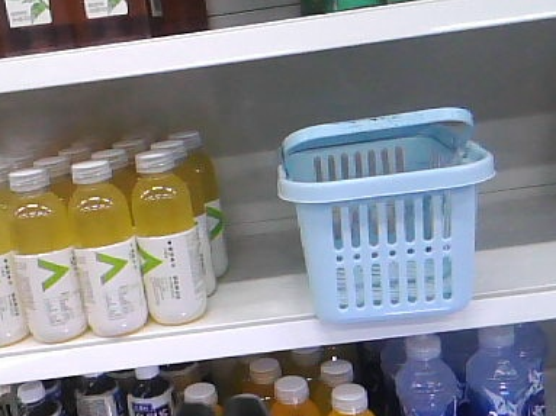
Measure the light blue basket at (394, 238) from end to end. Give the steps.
Actual span: about 19.3 cm
Edges: (377, 118), (406, 316)
Span in pixels = sqrt((406 - 377)^2 + (316 - 118)^2) = 200 px
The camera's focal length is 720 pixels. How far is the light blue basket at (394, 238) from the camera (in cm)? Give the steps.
Depth = focal length * actual span / span in pixels = 720 * 19.3 / 200 = 69.5 cm
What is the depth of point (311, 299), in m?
0.787
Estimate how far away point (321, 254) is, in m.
0.685
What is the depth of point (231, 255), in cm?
97.8
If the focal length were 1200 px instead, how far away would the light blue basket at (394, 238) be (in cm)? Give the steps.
Depth = focal length * actual span / span in pixels = 1200 * 19.3 / 200 = 115.8 cm
